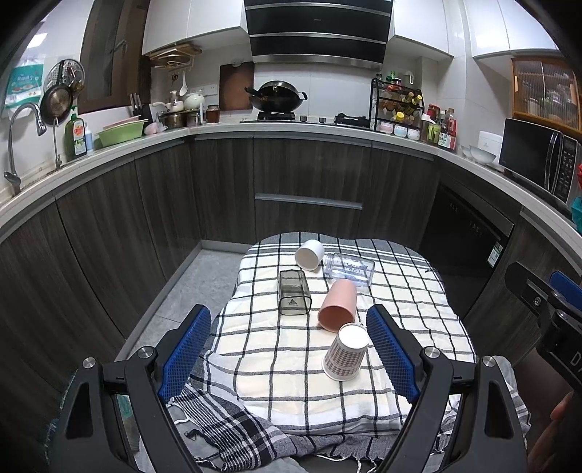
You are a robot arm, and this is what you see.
The range offset of the spot at (204,207) beyond the spot at (242,294) is 791 millimeters.
Of the pair the spot at (459,258) and the spot at (326,185), the one farther out is the spot at (326,185).
The camera is separated from the spot at (283,211) by 1246 millimeters.
Given the spot at (219,275) and the spot at (156,359), the farther one from the lens is the spot at (219,275).
Straight-line distance, the spot at (459,258) to the spot at (326,185): 756 millimeters.
The 3D distance between the spot at (156,359) and the spot at (219,275) comes to 1283 millimeters.
